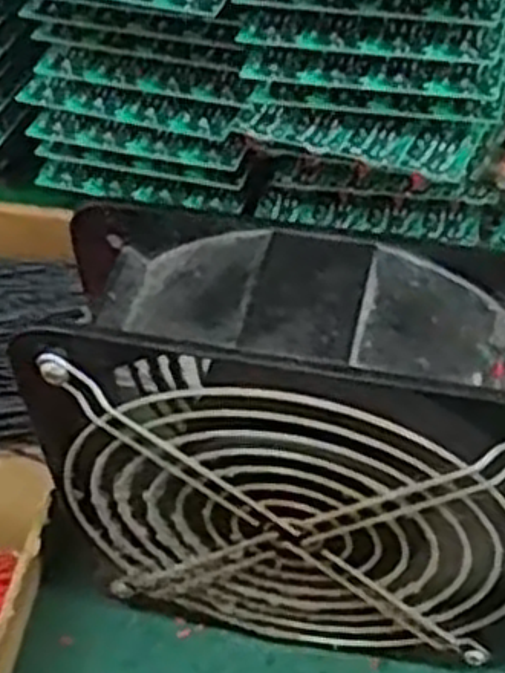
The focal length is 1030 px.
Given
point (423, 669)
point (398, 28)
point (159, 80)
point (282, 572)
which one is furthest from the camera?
point (159, 80)

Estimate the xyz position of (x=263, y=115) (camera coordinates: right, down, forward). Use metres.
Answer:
(0.005, -0.097, 0.455)

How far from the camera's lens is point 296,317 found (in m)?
0.262

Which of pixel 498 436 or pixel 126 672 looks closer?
pixel 498 436

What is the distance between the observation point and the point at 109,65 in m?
0.481

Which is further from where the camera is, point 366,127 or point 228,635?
point 366,127

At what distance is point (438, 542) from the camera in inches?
11.56

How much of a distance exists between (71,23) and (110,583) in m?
0.254

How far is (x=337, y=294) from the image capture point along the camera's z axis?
0.267 meters

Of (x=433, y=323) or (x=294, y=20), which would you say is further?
(x=294, y=20)

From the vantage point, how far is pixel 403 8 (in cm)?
40.0

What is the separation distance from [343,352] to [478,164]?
0.819 ft

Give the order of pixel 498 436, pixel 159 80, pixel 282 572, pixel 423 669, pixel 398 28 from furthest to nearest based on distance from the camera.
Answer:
1. pixel 159 80
2. pixel 398 28
3. pixel 423 669
4. pixel 282 572
5. pixel 498 436

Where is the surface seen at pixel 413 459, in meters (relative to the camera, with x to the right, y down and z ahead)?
(0.042, 0.032, 0.263)

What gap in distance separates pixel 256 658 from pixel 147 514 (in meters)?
0.080

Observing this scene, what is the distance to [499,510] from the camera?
0.268 metres

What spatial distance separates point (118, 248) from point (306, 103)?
16.4cm

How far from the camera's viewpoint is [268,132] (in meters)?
0.445

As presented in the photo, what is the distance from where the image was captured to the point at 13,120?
0.517 m

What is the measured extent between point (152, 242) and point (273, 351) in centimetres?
6.3

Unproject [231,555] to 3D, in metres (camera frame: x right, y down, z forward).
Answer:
(-0.006, 0.069, 0.321)

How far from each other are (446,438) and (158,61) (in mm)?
279

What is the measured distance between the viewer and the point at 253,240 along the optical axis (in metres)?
0.284
